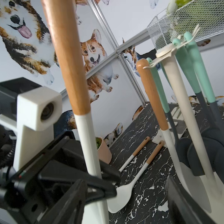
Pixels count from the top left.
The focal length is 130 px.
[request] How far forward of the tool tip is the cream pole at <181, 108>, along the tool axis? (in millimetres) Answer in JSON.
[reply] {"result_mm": 143}
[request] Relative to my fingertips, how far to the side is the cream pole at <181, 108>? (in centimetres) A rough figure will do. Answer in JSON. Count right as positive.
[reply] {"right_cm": 10}
